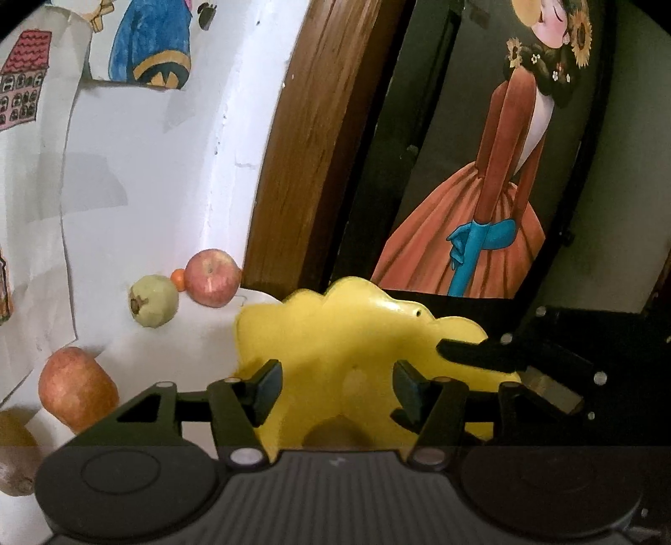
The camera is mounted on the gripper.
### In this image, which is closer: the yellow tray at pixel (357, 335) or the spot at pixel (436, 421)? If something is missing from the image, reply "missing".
spot at pixel (436, 421)

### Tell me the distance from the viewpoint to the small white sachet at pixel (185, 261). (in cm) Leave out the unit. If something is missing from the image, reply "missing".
missing

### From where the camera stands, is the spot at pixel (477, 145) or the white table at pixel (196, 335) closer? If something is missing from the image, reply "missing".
white table at pixel (196, 335)

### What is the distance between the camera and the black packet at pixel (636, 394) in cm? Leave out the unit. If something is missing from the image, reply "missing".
missing

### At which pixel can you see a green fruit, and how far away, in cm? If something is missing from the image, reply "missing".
(153, 300), 26.9 cm

